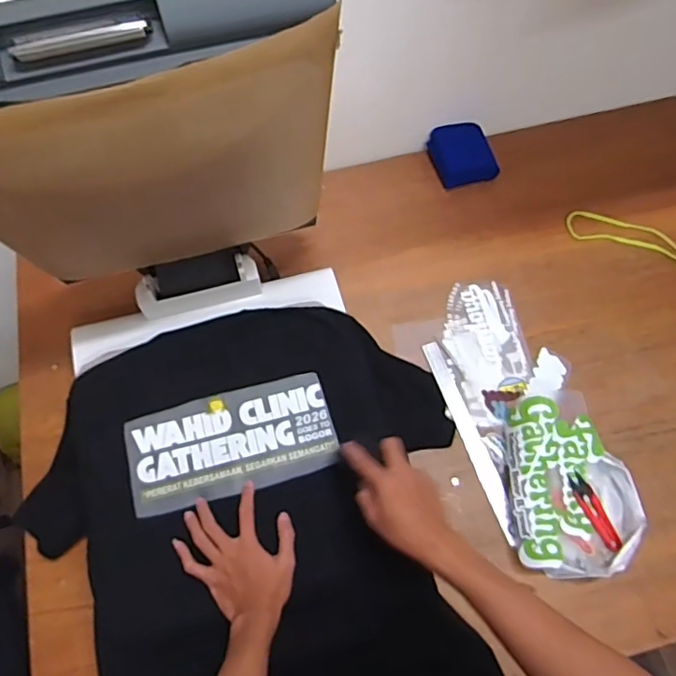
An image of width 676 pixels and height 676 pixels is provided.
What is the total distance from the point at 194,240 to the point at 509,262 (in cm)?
54.1

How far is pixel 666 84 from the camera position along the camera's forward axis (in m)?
1.066

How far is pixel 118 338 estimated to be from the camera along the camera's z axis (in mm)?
835

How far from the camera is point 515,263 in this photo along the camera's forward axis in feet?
3.224

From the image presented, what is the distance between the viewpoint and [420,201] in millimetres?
1045

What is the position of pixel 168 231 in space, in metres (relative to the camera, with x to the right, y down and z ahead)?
(-0.246, -0.153, 0.790)

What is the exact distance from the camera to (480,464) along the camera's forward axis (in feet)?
2.751

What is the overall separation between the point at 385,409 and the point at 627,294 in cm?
48.0

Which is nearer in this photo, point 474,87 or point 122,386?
point 122,386

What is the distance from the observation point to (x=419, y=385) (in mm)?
884

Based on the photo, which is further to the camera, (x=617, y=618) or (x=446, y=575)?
(x=617, y=618)

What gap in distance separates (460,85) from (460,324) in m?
0.447

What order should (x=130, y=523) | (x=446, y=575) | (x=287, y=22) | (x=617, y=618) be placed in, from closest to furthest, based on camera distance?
(x=287, y=22) → (x=446, y=575) → (x=130, y=523) → (x=617, y=618)

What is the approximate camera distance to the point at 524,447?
0.813 m

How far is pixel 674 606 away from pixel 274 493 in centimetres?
57.7

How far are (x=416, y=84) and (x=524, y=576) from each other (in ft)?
2.704

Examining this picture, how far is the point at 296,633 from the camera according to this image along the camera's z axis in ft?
2.374

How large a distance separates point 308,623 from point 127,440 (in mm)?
349

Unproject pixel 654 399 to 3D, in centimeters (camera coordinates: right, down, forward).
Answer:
(51.1, 10.1, 90.2)

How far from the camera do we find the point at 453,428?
85.6 centimetres

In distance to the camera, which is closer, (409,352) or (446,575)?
(446,575)

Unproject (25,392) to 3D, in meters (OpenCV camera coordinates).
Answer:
(-0.503, 0.088, 0.860)

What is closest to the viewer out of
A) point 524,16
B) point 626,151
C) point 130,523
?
point 130,523
